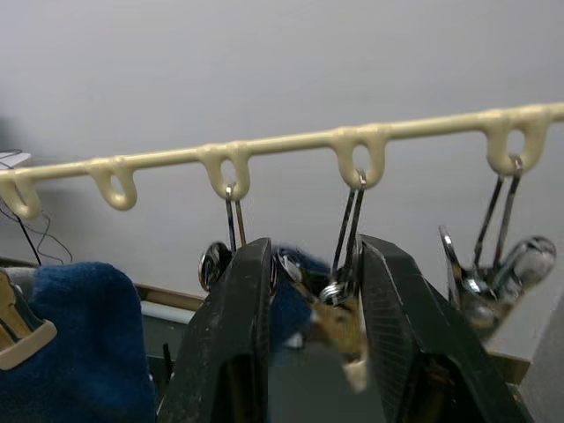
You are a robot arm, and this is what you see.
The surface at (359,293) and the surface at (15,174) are 14.5 cm apart.
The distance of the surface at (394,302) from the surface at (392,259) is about 1.3 cm.
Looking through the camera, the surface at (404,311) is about 6.7 cm away.
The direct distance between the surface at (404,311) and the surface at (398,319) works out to 0.3 cm.
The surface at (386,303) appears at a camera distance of 7.7 cm.
